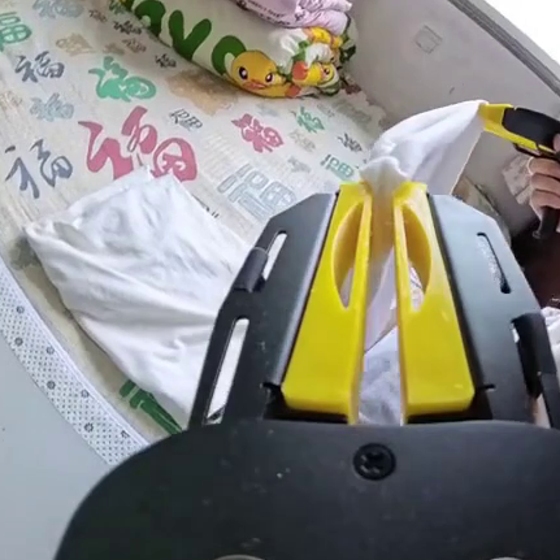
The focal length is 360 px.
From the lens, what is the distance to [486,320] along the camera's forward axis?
0.071 metres

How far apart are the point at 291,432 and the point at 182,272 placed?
1.789ft

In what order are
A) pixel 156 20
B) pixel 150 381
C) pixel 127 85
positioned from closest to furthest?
1. pixel 150 381
2. pixel 127 85
3. pixel 156 20

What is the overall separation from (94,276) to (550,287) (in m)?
1.250

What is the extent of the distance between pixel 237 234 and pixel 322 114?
2.422 ft

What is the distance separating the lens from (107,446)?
0.438m

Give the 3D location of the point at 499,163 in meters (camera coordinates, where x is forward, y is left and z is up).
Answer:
(1.333, -0.954, 0.482)

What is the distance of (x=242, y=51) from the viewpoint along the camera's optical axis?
0.917m

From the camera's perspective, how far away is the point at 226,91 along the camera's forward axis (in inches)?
39.50

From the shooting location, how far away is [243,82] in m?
0.991

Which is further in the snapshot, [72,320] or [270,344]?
[72,320]

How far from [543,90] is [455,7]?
20.77 inches

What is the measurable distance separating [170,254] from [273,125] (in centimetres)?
61.0

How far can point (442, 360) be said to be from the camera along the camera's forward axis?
0.226 ft

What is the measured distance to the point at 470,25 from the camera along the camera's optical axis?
3.532ft

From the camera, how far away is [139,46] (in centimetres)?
91.8

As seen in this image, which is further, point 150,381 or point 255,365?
point 150,381

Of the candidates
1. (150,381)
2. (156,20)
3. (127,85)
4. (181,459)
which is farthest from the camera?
(156,20)

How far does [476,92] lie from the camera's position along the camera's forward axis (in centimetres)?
120.8

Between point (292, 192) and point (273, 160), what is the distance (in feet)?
0.366

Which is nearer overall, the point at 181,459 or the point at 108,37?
the point at 181,459

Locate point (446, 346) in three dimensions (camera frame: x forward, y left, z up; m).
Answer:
(0.071, -0.033, -0.015)

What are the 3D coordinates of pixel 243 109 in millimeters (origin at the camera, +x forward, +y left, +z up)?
(987, 123, 478)
